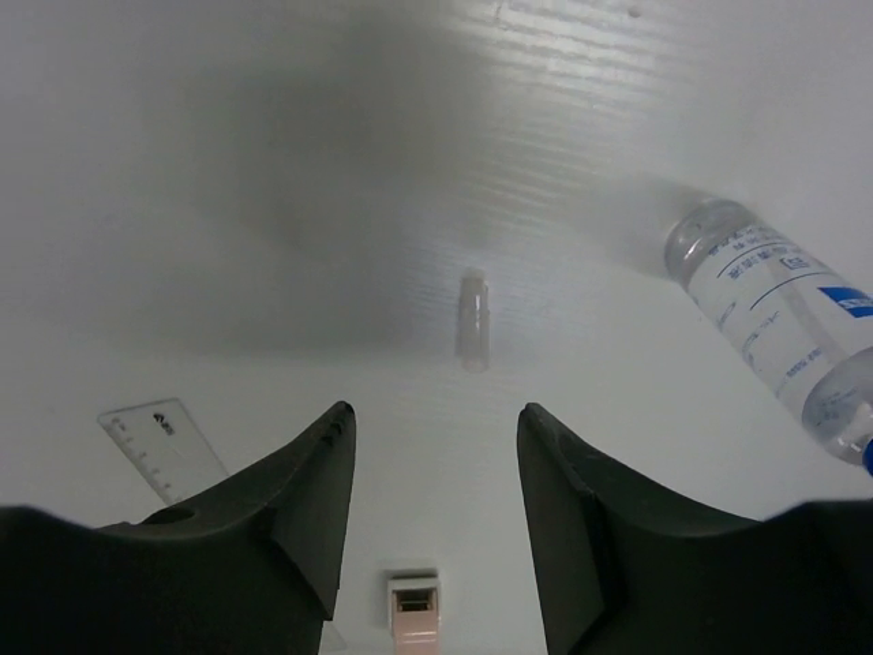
Question: Need the left-right offset of the bottle near x=798, y=324 wrt the fingertips. Report lengths in cm. Roughly is fine.
Answer: right: 9

Question: What is the depth value of the bottle near x=798, y=324 in cm? Roughly is fine. Number only.
Answer: 13

